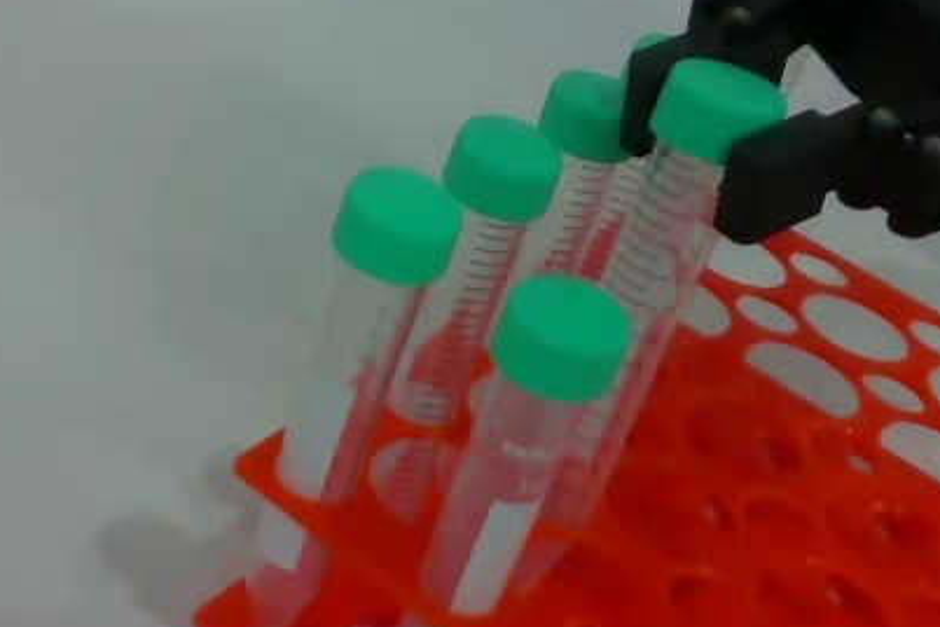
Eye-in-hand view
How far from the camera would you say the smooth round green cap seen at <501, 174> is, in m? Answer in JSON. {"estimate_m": 0.251}
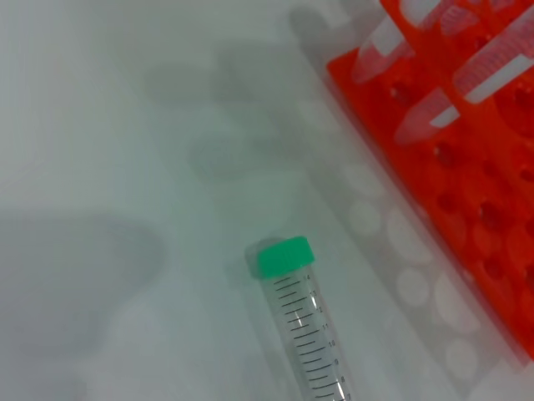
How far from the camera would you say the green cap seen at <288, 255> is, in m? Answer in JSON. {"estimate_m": 0.182}
